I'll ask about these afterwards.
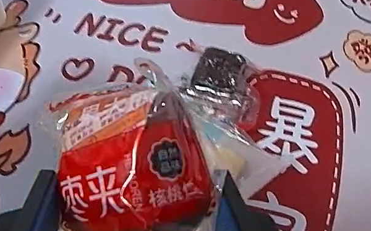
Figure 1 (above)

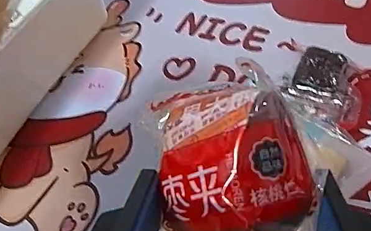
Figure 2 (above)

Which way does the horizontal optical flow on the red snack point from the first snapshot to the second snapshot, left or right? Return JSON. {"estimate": "right"}
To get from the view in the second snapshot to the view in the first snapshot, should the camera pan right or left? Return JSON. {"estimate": "right"}
